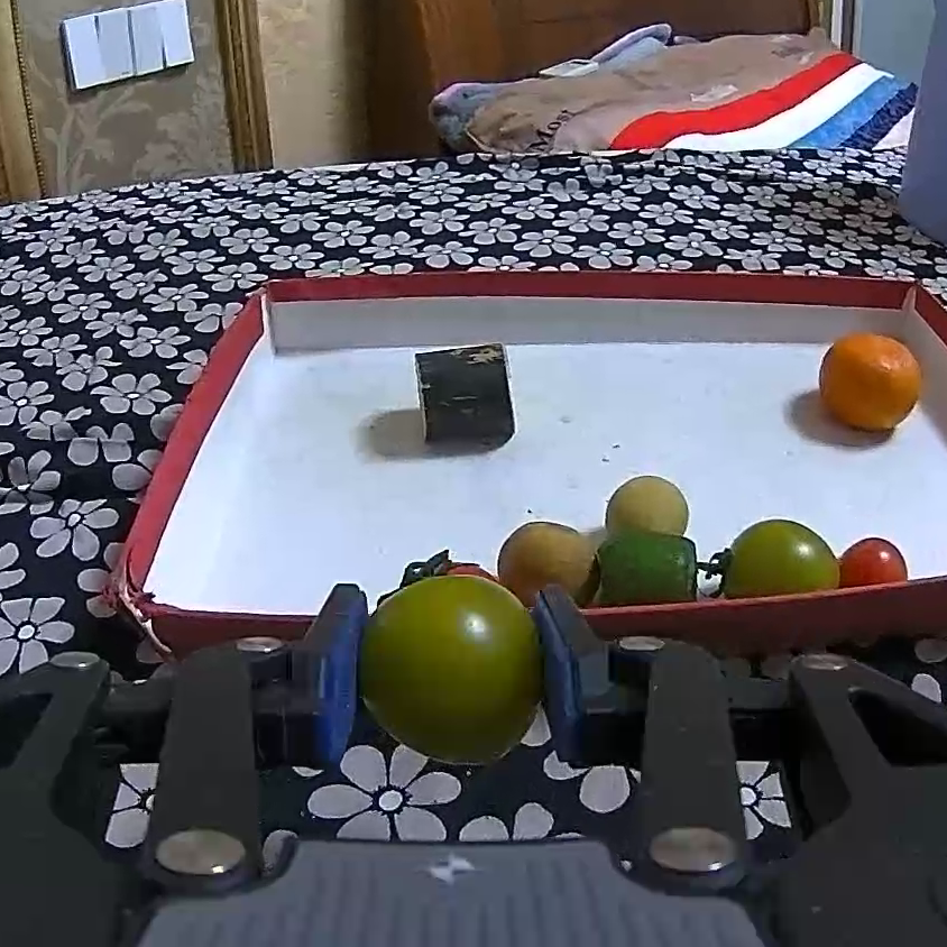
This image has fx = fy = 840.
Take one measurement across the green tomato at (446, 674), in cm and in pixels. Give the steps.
True size ≈ 3.2 cm
Endpoints: (409, 746), (496, 579)
Size in the image = √((496 − 409)² + (746 − 579)²) = 188 px
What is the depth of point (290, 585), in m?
0.265
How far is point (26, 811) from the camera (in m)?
0.062
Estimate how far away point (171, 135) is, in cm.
102.7
